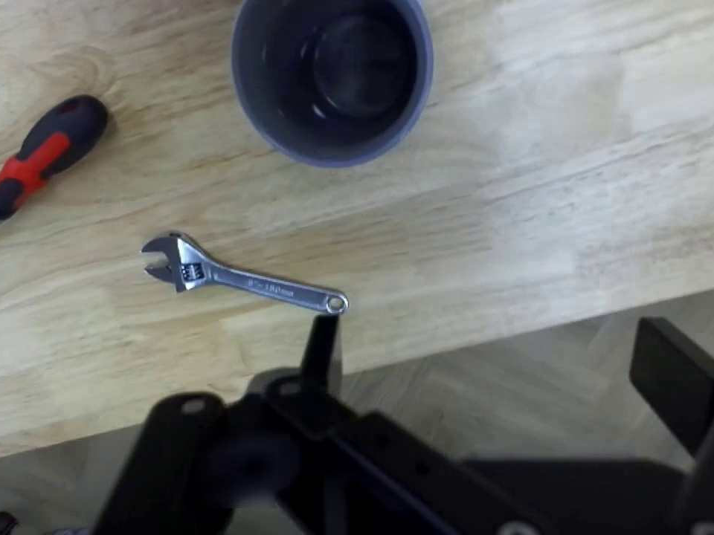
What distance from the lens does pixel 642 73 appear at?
1.068 ft

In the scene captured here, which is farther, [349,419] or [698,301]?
[698,301]

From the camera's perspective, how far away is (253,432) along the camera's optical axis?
0.113 m

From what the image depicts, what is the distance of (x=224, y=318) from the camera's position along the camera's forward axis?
16.36 inches

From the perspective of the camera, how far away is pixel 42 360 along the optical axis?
446mm

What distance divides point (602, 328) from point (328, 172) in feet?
3.554

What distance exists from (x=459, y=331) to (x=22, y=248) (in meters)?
0.325

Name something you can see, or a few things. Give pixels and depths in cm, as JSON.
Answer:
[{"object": "mug", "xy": [333, 82], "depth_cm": 34.8}]

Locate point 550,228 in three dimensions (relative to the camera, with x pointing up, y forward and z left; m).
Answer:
(0.027, 0.364, -0.132)

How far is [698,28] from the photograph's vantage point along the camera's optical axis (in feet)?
1.029

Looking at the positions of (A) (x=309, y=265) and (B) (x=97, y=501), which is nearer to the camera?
(A) (x=309, y=265)

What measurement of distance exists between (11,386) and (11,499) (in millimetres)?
1538

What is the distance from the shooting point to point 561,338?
4.159 ft

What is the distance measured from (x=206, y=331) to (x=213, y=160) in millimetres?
131

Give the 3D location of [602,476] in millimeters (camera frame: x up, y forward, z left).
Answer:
(-35, 90, -41)

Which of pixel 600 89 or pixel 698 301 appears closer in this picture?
pixel 600 89

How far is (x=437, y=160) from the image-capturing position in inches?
14.07

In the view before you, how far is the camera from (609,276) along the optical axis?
1.218 ft
